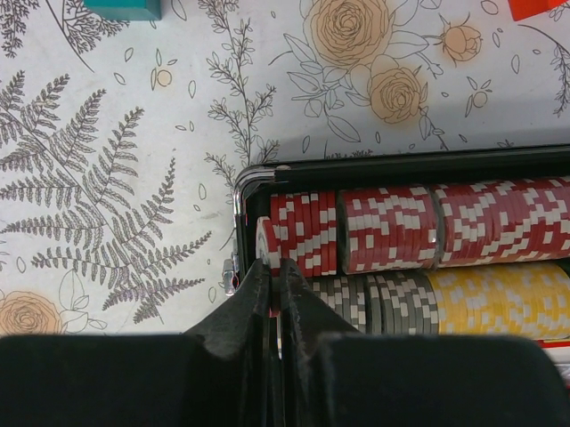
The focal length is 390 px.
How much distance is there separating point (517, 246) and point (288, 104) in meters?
0.12

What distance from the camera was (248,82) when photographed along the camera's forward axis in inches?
7.45

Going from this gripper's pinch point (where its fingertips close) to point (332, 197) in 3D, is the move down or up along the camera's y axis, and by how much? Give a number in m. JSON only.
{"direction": "up", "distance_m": 0.027}

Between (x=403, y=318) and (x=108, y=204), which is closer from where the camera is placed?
(x=403, y=318)

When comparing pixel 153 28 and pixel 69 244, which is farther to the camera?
pixel 69 244

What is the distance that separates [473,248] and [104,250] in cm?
18.5

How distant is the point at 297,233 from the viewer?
16.2 centimetres

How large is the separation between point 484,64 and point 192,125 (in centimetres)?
14.9

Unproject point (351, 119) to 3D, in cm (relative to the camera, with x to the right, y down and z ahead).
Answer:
(3.4, -4.8, 19.7)

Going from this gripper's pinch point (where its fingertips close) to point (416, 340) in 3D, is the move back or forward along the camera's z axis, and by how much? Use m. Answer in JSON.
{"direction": "back", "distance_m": 0.116}

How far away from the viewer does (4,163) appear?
7.57 inches

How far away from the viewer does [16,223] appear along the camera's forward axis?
201 millimetres

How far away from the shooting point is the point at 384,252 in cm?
16.5

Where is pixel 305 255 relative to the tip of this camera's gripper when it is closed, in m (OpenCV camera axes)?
(0.012, -0.002, 0.015)

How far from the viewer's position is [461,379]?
31 mm

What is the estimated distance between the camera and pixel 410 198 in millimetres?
168

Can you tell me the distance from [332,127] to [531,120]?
10.5cm

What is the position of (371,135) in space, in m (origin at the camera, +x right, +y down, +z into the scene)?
(0.045, -0.040, 0.200)

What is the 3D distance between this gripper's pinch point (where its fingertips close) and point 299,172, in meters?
0.04

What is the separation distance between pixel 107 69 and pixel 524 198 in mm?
201

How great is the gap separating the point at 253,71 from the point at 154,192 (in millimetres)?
80

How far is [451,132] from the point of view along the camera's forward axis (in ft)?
0.66

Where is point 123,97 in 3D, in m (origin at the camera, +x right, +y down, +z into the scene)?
(-0.079, -0.057, 0.188)

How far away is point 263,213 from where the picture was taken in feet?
0.56

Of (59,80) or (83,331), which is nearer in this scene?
(59,80)
